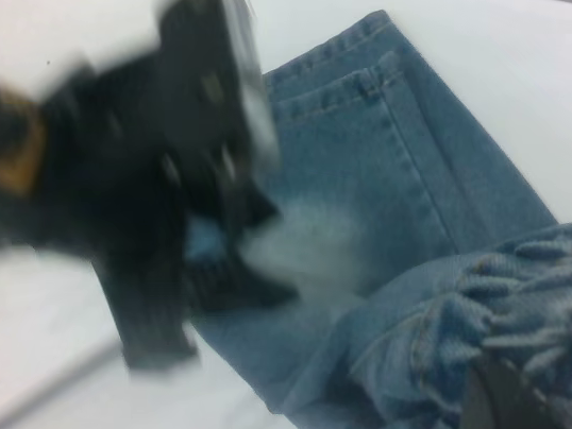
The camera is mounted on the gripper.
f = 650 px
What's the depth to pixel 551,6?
42.6 cm
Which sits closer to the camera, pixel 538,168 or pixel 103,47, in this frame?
pixel 538,168
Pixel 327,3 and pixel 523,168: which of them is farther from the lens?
pixel 327,3
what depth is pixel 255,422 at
36.9 cm
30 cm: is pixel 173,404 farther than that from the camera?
yes
